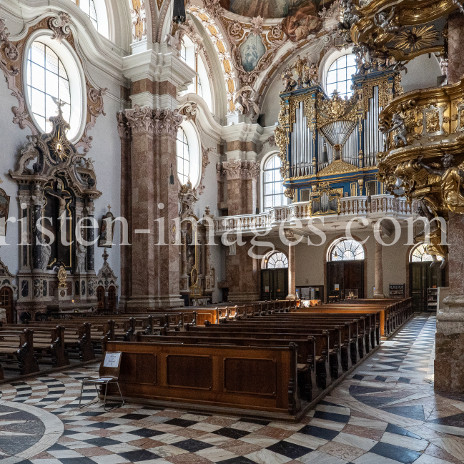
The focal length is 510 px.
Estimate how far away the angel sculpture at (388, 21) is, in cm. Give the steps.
Edge pixels: (374, 21), (395, 13)
Real span ≈ 24.5 cm
Apparent span = √((395 − 374)² + (21 − 13)²) = 22 px
Distance from the camera = focal length × real span / apparent span = 510 × 24.5 / 22 = 568.0 cm
